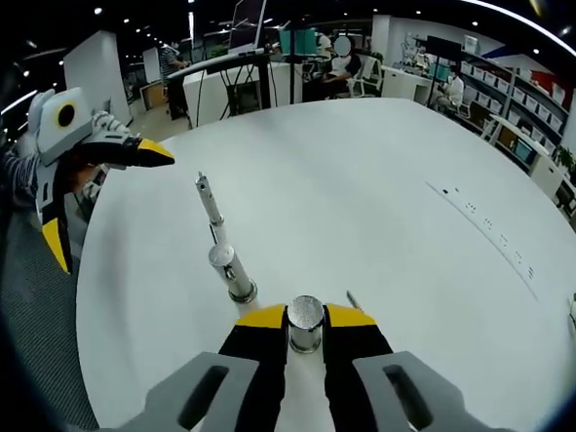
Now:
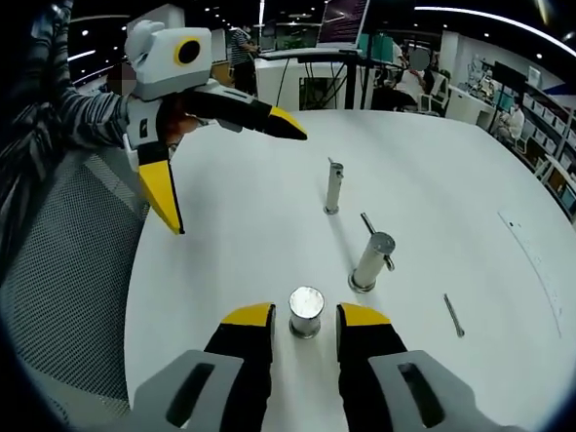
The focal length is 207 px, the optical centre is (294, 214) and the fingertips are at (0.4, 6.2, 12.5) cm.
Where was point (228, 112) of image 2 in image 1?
[110, 155]
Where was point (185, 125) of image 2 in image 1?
[83, 174]
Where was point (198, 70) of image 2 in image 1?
[79, 127]
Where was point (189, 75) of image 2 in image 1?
[73, 133]
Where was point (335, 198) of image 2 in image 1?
[214, 210]
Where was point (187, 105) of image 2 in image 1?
[82, 156]
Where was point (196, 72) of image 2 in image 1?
[78, 129]
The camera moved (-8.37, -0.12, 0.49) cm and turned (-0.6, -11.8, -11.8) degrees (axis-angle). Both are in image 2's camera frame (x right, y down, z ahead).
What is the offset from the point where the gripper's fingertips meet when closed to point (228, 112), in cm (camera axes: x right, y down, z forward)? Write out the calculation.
In image 1: (110, 155)
Lens distortion: too large to triangulate
Estimated depth ≈ 18.4 cm
Right of the camera ≈ -6.7 cm
Down from the camera ≈ -10.3 cm
From the fingertips = (right, down, depth) − fingertips = (-6.7, -10.3, 18.4) − (0.4, 6.2, 12.5) = (-7.1, -16.5, 5.9) cm
Between the fingers? no
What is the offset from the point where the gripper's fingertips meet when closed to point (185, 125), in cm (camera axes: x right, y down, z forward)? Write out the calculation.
In image 1: (83, 174)
Lens distortion: too large to triangulate
Estimated depth ≈ 17.8 cm
Right of the camera ≈ -11.2 cm
Down from the camera ≈ -9.2 cm
From the fingertips = (right, down, depth) − fingertips = (-11.2, -9.2, 17.8) − (0.4, 6.2, 12.5) = (-11.6, -15.4, 5.3) cm
Between the fingers? no
